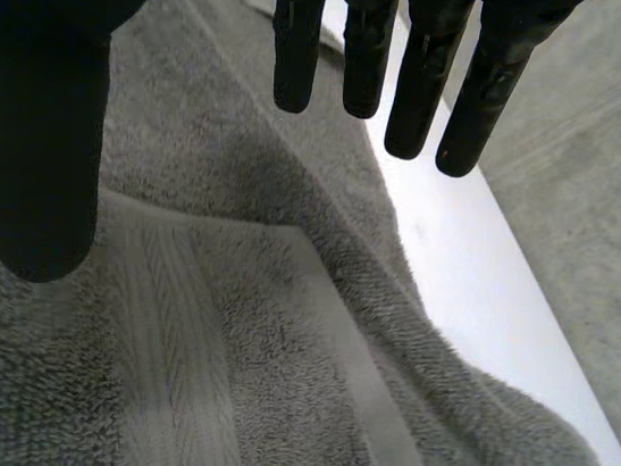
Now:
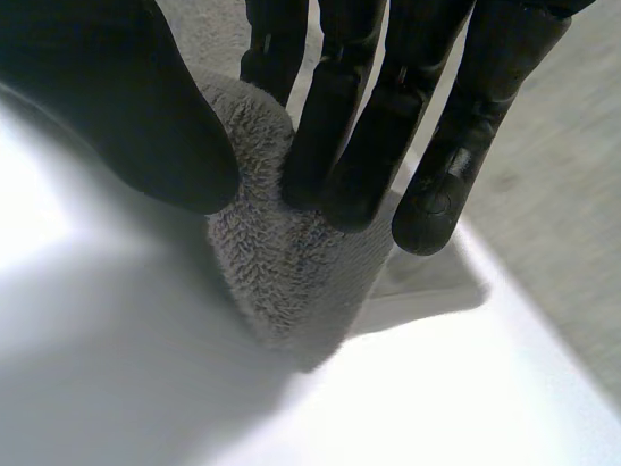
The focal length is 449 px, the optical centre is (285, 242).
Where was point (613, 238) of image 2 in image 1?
out of view
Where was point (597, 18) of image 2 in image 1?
out of view
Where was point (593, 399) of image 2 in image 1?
out of view
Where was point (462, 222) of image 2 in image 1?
[563, 343]
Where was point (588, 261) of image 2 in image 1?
out of view
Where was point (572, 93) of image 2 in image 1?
out of view
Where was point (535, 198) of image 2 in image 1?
out of view
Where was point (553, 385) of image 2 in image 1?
out of view
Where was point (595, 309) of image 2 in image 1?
out of view
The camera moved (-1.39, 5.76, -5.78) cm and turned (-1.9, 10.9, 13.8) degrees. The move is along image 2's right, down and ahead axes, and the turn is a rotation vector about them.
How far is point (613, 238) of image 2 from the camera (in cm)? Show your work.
Same point in image 1: out of view, so can't triangulate
Depth ≈ 51.8 cm
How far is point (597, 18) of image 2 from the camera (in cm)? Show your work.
Same point in image 1: out of view, so can't triangulate
Depth ≈ 51.0 cm
